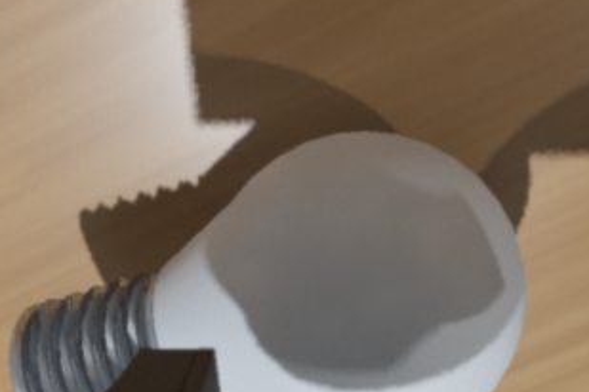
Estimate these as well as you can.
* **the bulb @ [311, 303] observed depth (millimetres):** 122
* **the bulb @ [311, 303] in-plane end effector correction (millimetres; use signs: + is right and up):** [-16, 3]
